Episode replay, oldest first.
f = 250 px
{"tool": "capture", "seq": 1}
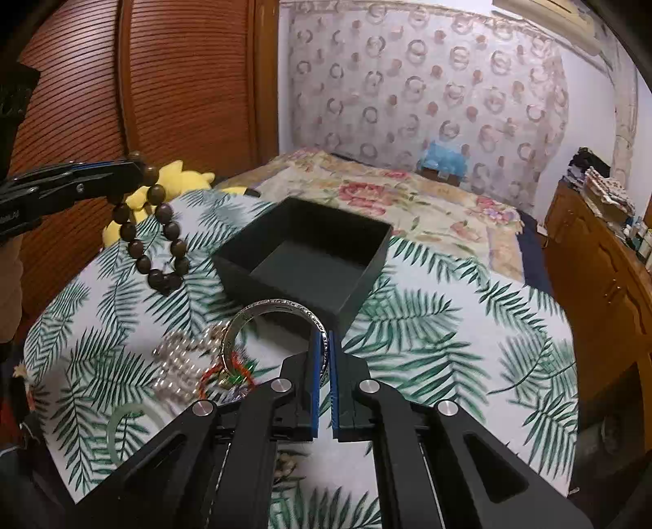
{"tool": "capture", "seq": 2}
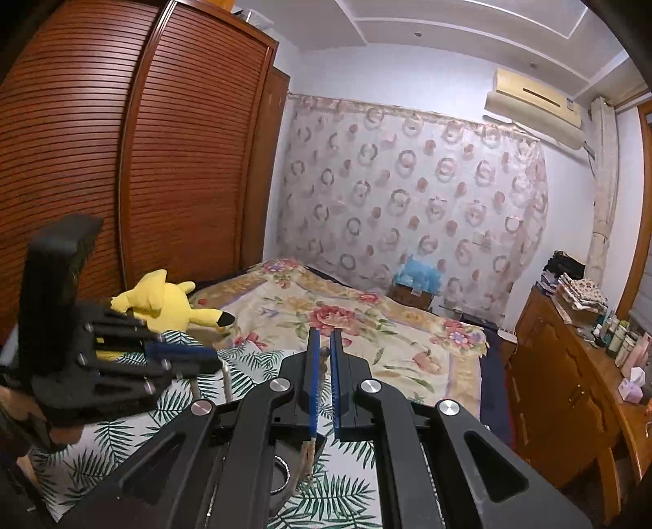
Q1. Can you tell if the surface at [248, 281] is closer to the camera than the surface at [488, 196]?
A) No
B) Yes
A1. B

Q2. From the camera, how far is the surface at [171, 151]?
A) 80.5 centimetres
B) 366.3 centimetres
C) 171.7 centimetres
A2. A

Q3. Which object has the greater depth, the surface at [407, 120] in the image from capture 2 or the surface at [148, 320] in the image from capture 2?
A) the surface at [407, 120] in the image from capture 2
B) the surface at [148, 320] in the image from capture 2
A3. A

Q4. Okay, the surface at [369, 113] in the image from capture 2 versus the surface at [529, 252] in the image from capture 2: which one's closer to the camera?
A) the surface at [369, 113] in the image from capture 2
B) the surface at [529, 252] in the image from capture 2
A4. B

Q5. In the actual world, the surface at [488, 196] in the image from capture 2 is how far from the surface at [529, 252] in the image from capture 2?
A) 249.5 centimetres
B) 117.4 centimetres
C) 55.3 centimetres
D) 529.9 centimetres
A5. C

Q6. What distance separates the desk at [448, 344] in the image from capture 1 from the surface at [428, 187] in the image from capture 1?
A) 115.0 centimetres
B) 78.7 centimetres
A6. A

